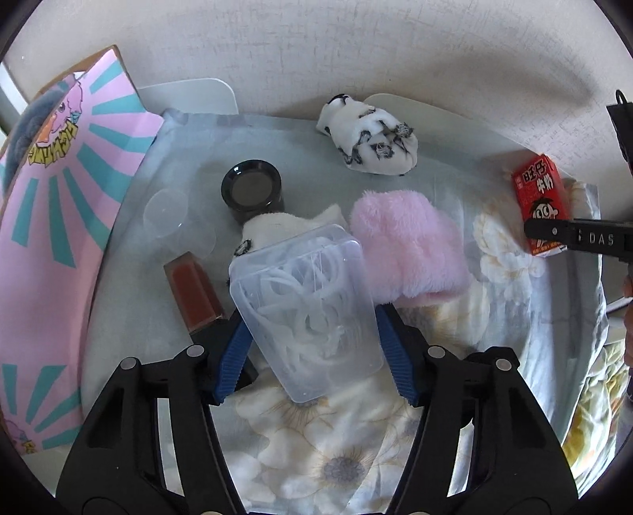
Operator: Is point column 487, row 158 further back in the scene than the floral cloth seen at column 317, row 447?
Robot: Yes.
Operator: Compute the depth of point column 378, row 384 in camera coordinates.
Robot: 0.133 meters.
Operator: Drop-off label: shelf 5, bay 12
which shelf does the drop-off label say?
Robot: shelf 5
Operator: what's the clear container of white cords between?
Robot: the two gripper jaws
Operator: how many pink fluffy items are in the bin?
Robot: one
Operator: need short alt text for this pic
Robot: Gripper over assorted small items on floral lining
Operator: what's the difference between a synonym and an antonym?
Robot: A synonym means about the same as another word, while an antonym means the opposite.
